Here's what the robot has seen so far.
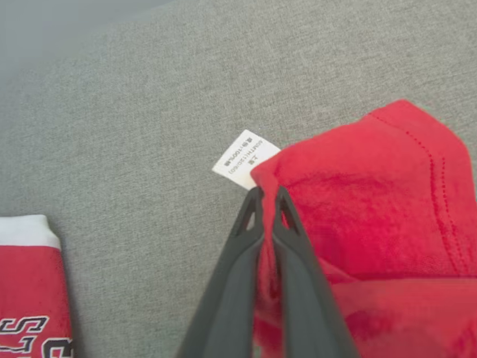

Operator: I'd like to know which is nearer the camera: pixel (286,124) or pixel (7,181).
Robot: Pixel (286,124).
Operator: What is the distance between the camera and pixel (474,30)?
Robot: 6.0 in.
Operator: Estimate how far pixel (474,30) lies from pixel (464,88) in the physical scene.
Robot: 1.7 in.
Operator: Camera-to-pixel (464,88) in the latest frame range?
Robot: 5.7 in.
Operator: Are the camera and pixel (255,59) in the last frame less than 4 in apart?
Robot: No.
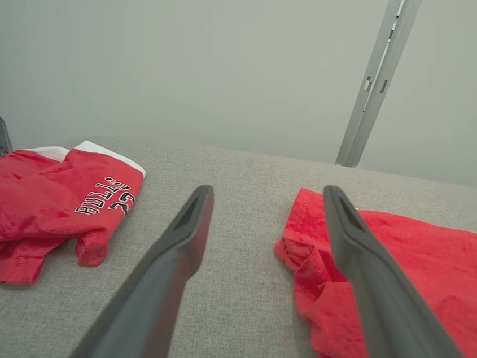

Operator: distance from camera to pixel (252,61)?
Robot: 27.2 in.
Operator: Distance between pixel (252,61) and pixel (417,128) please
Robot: 20.0 in.
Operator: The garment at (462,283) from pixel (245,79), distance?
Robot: 24.7 in.
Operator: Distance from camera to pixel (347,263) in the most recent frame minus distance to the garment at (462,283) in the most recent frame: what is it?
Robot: -5.6 in.
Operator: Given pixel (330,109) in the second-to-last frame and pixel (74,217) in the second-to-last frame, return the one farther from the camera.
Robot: Pixel (74,217) in the second-to-last frame.
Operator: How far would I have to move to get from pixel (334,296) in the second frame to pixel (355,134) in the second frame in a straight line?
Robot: 26.8 in.
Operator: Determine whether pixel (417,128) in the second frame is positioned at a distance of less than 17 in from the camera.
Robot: No.
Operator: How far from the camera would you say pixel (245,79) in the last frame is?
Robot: 28.0 in.
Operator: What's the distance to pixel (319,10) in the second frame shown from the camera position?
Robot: 24.6 in.
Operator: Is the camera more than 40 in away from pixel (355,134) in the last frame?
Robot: No.
